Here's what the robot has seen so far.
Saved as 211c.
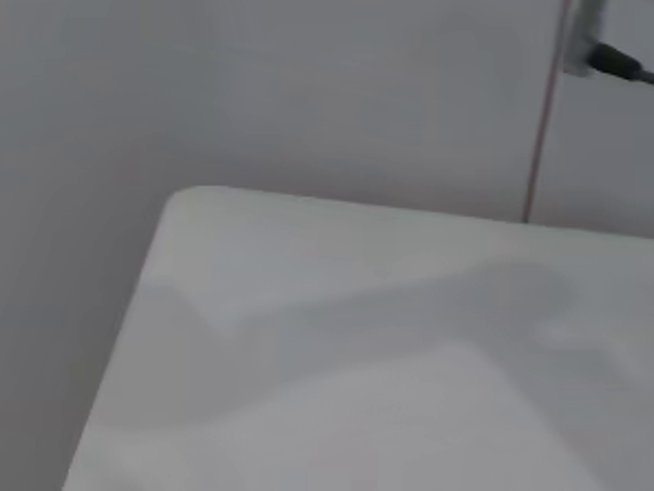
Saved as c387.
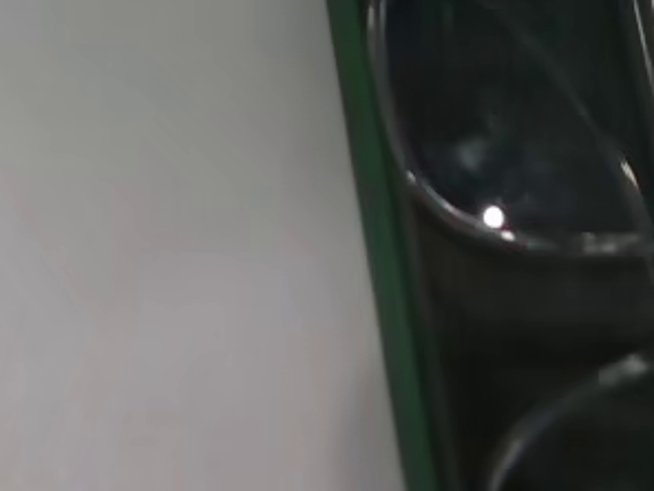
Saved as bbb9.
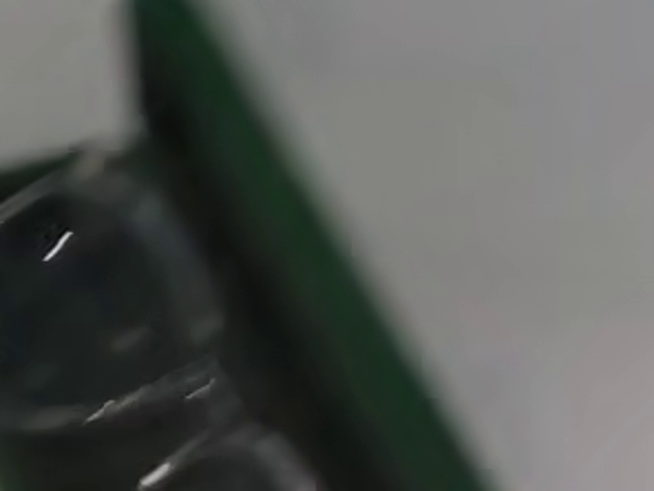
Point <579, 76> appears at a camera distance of 17.2 inches.
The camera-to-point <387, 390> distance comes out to 10.3 inches.
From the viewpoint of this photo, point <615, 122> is 17.0 inches away.
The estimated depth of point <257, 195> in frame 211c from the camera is 31.3 inches.
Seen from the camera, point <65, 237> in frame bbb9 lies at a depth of 12.9 inches.
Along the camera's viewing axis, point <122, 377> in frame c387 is 7.7 inches out.
